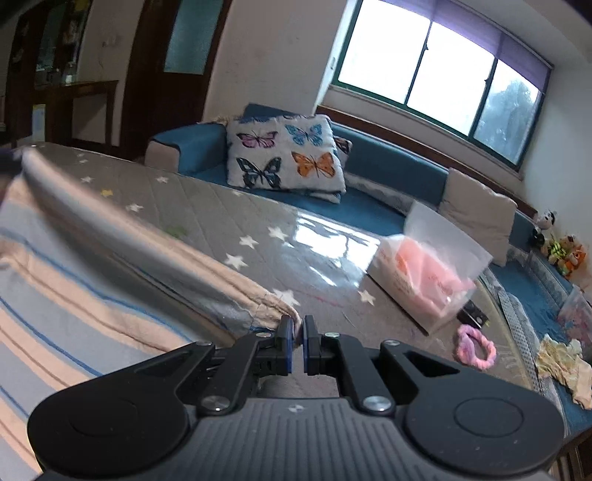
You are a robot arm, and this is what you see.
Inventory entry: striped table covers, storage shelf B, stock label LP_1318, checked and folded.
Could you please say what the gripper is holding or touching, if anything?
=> It is holding the edge of a striped cloth.
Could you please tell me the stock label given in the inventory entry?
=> LP_1318
Am I right that the spot at pixel (x=513, y=180) is closer to the camera than the star-printed grey table @ (x=207, y=207), or not?
=> No.
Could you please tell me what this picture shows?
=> A black two-fingered gripper holds a striped cloth over a table with a star-patterned surface, with a blue sofa and a window behind it.
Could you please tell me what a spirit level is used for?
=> A spirit level is used to check whether a surface is perfectly horizontal or vertical.
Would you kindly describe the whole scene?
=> This is an indoor living area seen from just behind a black gripper, with a grey star-patterned table in front of it. A striped cloth is stretched up from the left to the gripper, while a plastic package with something pink inside and a pink ring-shaped item lie on the right side of the table. Behind the table are a blue sofa with a butterfly cushion and a pale cushion, some soft toys, a bright window and a dark wooden door.
How much distance lies between the spot at pixel (x=372, y=32) and the spot at pixel (x=385, y=169), point to point in metres? Number only.
=> 1.47
In the actual world, the star-printed grey table @ (x=207, y=207) is how far from the spot at pixel (x=513, y=180) in metres? Number only.
=> 2.85
